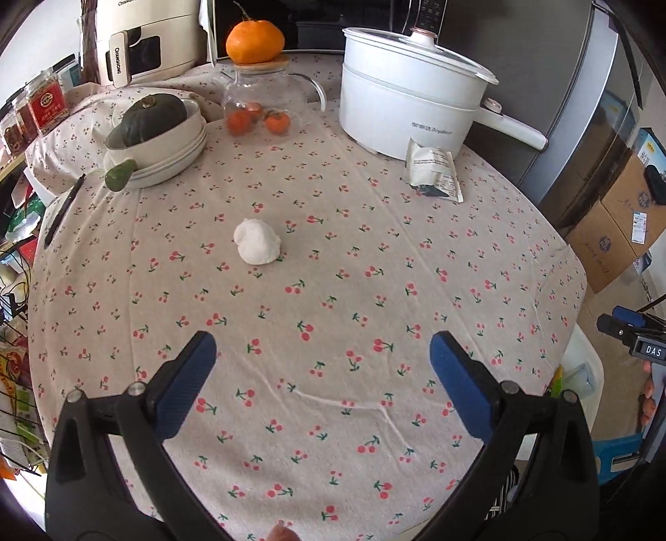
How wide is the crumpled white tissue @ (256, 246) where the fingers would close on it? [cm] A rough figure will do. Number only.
5

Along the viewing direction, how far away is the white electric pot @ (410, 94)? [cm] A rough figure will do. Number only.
25

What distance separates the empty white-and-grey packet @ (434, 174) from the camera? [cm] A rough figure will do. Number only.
29

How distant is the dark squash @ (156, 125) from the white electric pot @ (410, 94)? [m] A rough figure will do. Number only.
0.32

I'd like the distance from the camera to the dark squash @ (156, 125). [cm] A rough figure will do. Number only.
24

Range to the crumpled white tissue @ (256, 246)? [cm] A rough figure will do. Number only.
22

